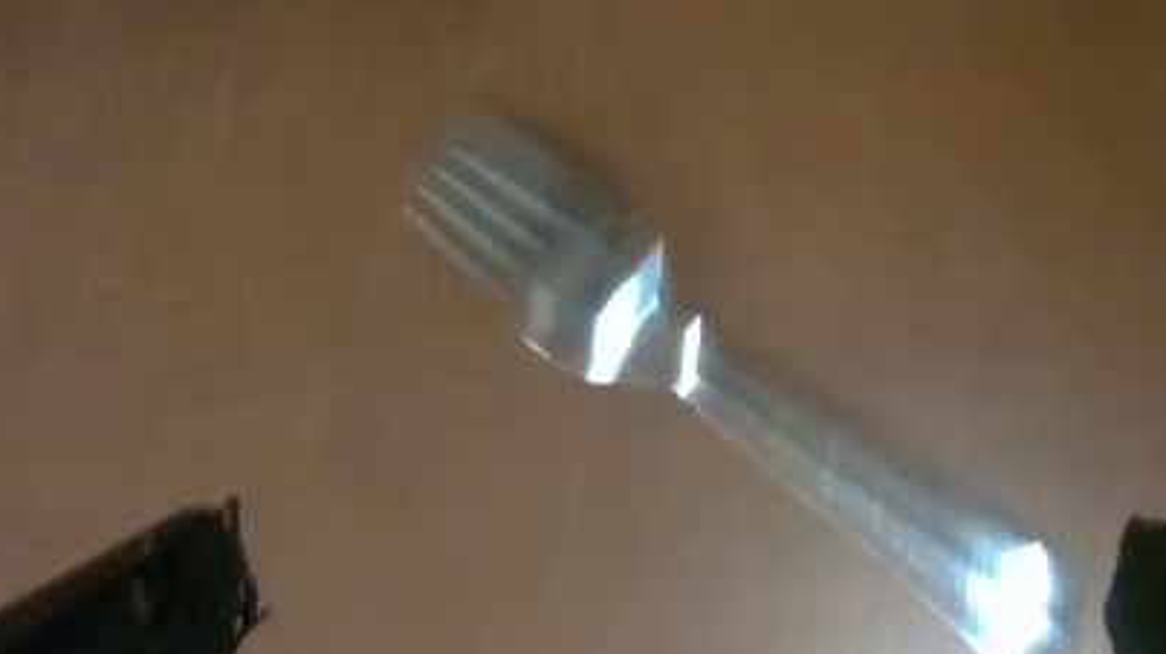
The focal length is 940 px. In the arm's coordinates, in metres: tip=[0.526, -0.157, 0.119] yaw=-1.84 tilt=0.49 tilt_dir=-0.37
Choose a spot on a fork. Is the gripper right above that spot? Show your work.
Fork: pixel (519, 218)
Going straight down, the gripper lands at: (643, 403)
Error right in the image ≈ -0.028 m
Error up in the image ≈ 0.042 m
Image right, in the arm's axes = (cos(yaw), sin(yaw)) = (cos(-1.84), sin(-1.84)) = (-0.266, -0.964)
Image up, in the arm's axes = (-sin(yaw), cos(yaw)) = (0.964, -0.266)
Move = error right × image right + error up × image up = -0.028 × (-0.266, -0.964) + 0.042 × (0.964, -0.266) = (0.048, 0.016) m
Goal = tip + move = (0.526, -0.157) + (0.048, 0.016) = (0.574, -0.141) m
Length of the move = √(0.048² + 0.016²) = 0.051 m
Lined up (within 0.02 m)? 0.051 ≥ 0.02, so no
